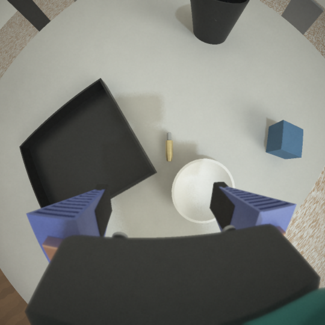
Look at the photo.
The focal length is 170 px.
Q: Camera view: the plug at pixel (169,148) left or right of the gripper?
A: Right.
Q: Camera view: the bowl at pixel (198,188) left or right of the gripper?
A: Right.
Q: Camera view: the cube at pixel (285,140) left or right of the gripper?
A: Right.
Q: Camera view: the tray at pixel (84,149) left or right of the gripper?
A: Left.
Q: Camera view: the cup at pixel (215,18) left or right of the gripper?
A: Right.
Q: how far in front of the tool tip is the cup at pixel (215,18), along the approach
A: About 4.3 in.
